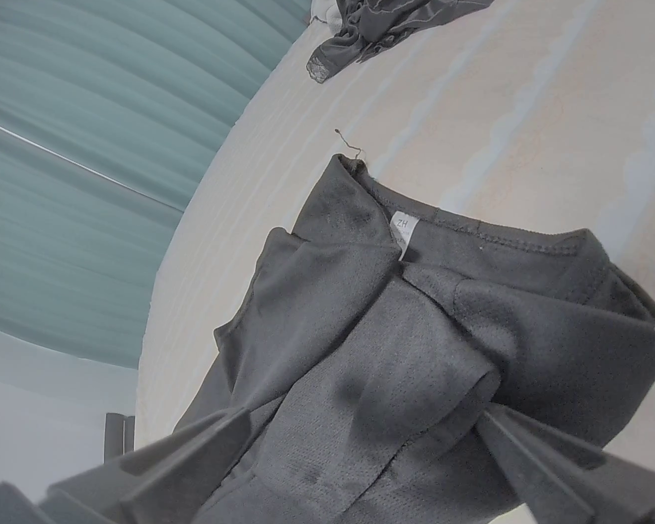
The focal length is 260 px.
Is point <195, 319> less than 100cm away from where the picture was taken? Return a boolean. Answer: true
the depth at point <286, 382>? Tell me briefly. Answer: Close to 15.3cm.
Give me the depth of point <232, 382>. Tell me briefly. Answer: Roughly 21.6cm.
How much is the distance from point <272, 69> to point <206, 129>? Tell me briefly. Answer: I get 51.9cm.
